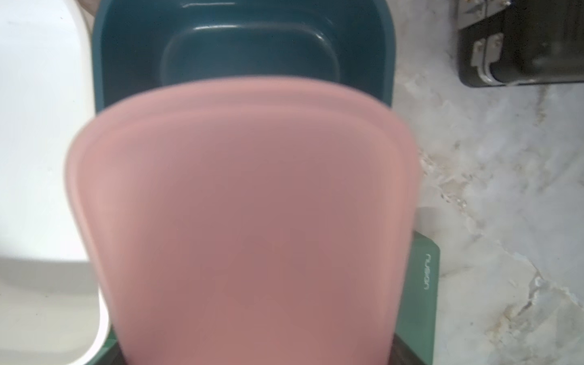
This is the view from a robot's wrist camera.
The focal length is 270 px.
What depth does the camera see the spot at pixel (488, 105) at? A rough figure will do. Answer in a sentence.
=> The spot at pixel (488, 105) appears at a camera distance of 230 millimetres.
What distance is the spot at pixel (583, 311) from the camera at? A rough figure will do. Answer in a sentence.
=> The distance between the lens and the spot at pixel (583, 311) is 270 millimetres.
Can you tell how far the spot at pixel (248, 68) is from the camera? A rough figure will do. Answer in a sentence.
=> In camera coordinates, the spot at pixel (248, 68) has a depth of 202 millimetres.
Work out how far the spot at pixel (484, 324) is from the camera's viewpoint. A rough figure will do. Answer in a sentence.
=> From the viewpoint of this photo, the spot at pixel (484, 324) is 265 millimetres away.
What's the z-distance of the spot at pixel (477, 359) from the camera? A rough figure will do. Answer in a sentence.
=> Judging by eye, the spot at pixel (477, 359) is 271 millimetres from the camera.
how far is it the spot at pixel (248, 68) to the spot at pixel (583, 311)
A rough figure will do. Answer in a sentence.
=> A string stretched from the spot at pixel (248, 68) to the spot at pixel (583, 311) would measure 348 millimetres.
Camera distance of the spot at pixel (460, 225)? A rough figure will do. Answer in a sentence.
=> The camera depth at the spot at pixel (460, 225) is 246 millimetres.
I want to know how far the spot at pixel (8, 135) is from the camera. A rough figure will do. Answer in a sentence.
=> The z-distance from the camera to the spot at pixel (8, 135) is 197 millimetres.
